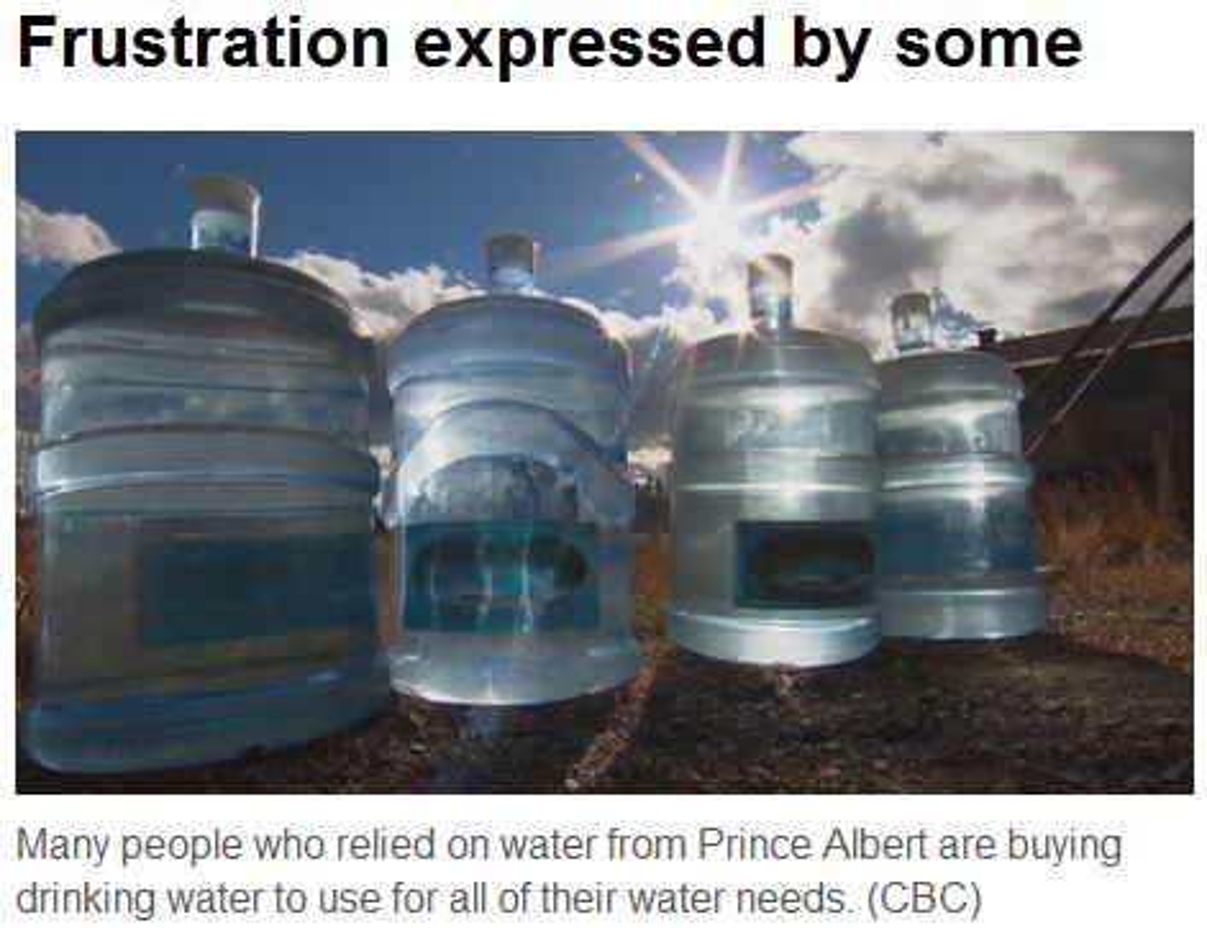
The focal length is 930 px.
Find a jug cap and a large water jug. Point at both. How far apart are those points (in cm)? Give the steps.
Jug cap: at (224, 214), depth: about 79.2 cm
Large water jug: at (201, 511), depth: about 70.8 cm
Offset in the image plane: about 25.1 cm
Depth offset = 79.2 - 70.8 = 8.4 cm
Total distance = sqrt(offset in the image plane^2 + depth offset^2) = sqrt(25.1^2 + 8.4^2) = 26.5 cm
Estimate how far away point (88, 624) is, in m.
0.677
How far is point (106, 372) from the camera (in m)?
0.772
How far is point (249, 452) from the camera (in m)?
0.733
